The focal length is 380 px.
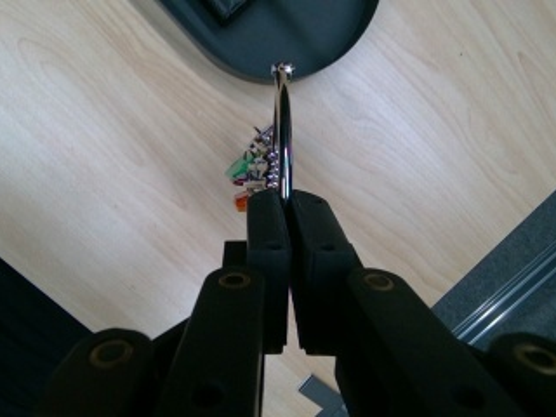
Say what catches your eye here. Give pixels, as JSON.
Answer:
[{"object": "metal ring", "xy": [282, 131]}]

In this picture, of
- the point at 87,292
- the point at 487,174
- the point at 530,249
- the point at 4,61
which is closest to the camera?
the point at 4,61

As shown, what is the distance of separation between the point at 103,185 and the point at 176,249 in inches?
3.09

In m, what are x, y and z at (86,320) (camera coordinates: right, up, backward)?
(-0.164, -0.096, -0.312)

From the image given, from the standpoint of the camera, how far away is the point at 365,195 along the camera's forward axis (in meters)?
0.33

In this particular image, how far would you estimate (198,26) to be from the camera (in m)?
0.28

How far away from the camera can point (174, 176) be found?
30.2 centimetres

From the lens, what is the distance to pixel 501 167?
1.153ft

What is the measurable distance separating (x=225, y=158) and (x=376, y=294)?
251mm

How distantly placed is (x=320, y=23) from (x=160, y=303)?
0.867 ft

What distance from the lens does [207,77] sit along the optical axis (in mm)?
293

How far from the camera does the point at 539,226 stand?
116.8 centimetres

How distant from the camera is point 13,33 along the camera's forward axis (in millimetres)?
263

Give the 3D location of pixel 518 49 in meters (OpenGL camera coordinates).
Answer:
(0.204, 0.135, -0.333)

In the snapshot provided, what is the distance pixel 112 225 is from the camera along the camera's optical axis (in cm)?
30.0

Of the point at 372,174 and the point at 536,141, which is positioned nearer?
the point at 372,174

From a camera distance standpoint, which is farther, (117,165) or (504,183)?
(504,183)

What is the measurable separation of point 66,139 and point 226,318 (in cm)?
27.9
